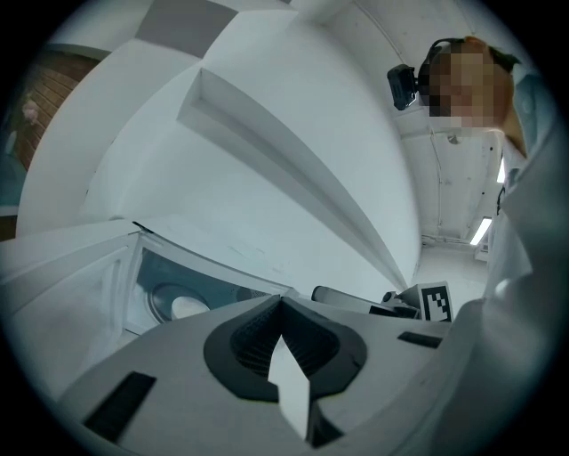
Depth reading at the bowl at (182, 306)? Use a full sentence. Answer: The bowl at (182, 306) sits 23.2 centimeters from the camera.
which is nearer, the spot at (383, 276) or the spot at (322, 259)
Use a full sentence. Answer: Of the spot at (383, 276) and the spot at (322, 259), the shallower in depth is the spot at (322, 259).
Hey, which is nearer the camera, the spot at (172, 159) or the spot at (281, 207)? Use a full sentence. Answer: Of the spot at (172, 159) and the spot at (281, 207), the one in front from the camera's view is the spot at (172, 159).
At what distance from the camera does the spot at (381, 272) appear? Use a full sentence. Answer: Measured from the camera, the spot at (381, 272) is 143.2 centimeters away.
